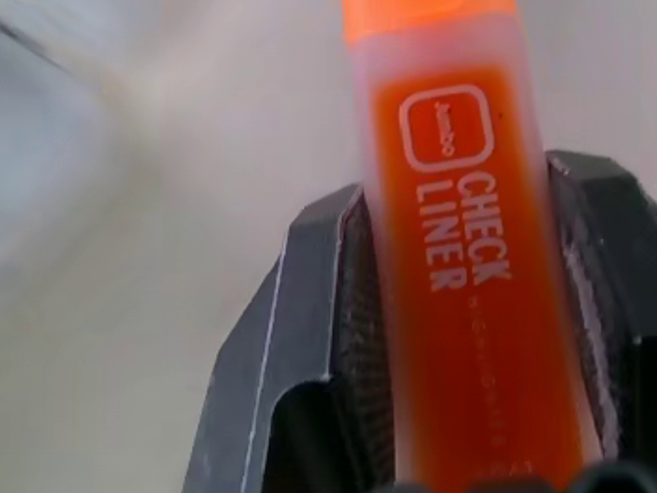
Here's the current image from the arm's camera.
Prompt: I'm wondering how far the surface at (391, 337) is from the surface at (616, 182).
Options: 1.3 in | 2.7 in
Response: 1.3 in

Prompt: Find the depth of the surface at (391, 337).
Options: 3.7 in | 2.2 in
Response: 3.7 in

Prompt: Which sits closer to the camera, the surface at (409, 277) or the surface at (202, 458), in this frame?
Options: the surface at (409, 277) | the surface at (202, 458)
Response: the surface at (202, 458)

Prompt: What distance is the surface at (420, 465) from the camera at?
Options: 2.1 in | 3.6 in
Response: 3.6 in

